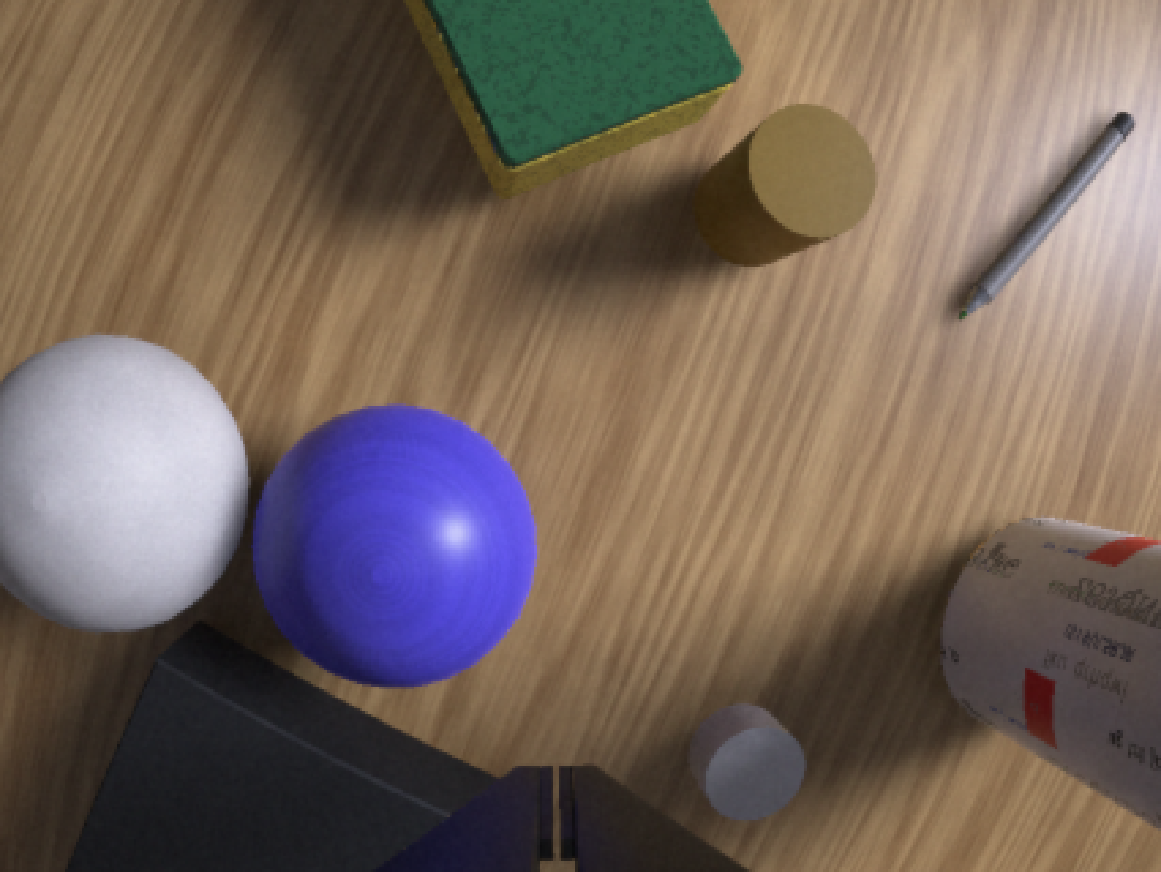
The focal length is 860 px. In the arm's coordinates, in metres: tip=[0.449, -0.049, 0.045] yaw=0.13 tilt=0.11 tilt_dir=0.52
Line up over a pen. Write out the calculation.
Pen: at (1047, 213)
Where the gripper would land: (527, 664)
Error right in the image ≈ 0.158 m
Error up in the image ≈ 0.124 m
Image right, in the arm's axes = (cos(yaw), sin(yaw)) = (cos(0.13), sin(0.13)) = (0.992, 0.130)
Image up, in the arm's axes = (-sin(yaw), cos(yaw)) = (-0.130, 0.992)
Move = error right × image right + error up × image up = 0.158 × (0.992, 0.130) + 0.124 × (-0.130, 0.992) = (0.141, 0.144) m
Goal = tip + move = (0.449, -0.049) + (0.141, 0.144) = (0.590, 0.095) m
Distance to move = √(0.141² + 0.144²) = 0.202 m
Already lined up (within 0.02 m)? 0.202 ≥ 0.02, so no
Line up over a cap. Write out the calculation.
Cap: at (745, 761)
Where the gripper would land: (527, 664)
Error right in the image ≈ 0.054 m
Error up in the image ≈ -0.025 m
Image right, in the arm's axes = (cos(yaw), sin(yaw)) = (cos(0.13), sin(0.13)) = (0.992, 0.130)
Image up, in the arm's axes = (-sin(yaw), cos(yaw)) = (-0.130, 0.992)
Move = error right × image right + error up × image up = 0.054 × (0.992, 0.130) + (-0.025) × (-0.130, 0.992) = (0.057, -0.018) m
Goal = tip + move = (0.449, -0.049) + (0.057, -0.018) = (0.506, -0.067) m
Distance to move = √(0.057² + (-0.018)²) = 0.060 m
Already lined up (within 0.02 m)? 0.060 ≥ 0.02, so no
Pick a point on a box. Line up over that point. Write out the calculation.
Box: at (246, 797)
Where the gripper would land: (527, 664)
Error right in the image ≈ -0.069 m
Error up in the image ≈ -0.020 m
Image right, in the arm's axes = (cos(yaw), sin(yaw)) = (cos(0.13), sin(0.13)) = (0.992, 0.130)
Image up, in the arm's axes = (-sin(yaw), cos(yaw)) = (-0.130, 0.992)
Move = error right × image right + error up × image up = -0.069 × (0.992, 0.130) + (-0.020) × (-0.130, 0.992) = (-0.066, -0.029) m
Goal = tip + move = (0.449, -0.049) + (-0.066, -0.029) = (0.383, -0.078) m
Distance to move = √((-0.066)² + (-0.029)²) = 0.072 m
Already lined up (within 0.02 m)? 0.072 ≥ 0.02, so no
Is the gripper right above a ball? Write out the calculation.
Ball: at (393, 546)
Where the gripper would land: (527, 664)
Error right in the image ≈ -0.029 m
Error up in the image ≈ 0.044 m
Image right, in the arm's axes = (cos(yaw), sin(yaw)) = (cos(0.13), sin(0.13)) = (0.992, 0.130)
Image up, in the arm's axes = (-sin(yaw), cos(yaw)) = (-0.130, 0.992)
Move = error right × image right + error up × image up = -0.029 × (0.992, 0.130) + 0.044 × (-0.130, 0.992) = (-0.034, 0.040) m
Goal = tip + move = (0.449, -0.049) + (-0.034, 0.040) = (0.415, -0.009) m
Distance to move = √((-0.034)² + 0.040²) = 0.052 m
Lined up (within 0.02 m)? 0.052 ≥ 0.02, so no
